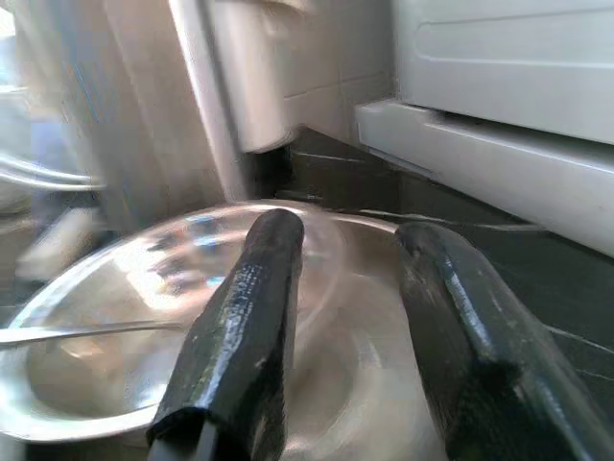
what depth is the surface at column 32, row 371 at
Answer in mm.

Roughly 149mm.

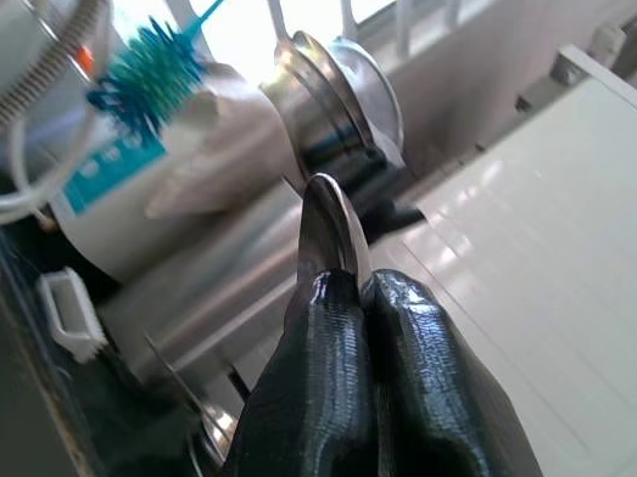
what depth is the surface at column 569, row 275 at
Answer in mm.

Roughly 775mm.

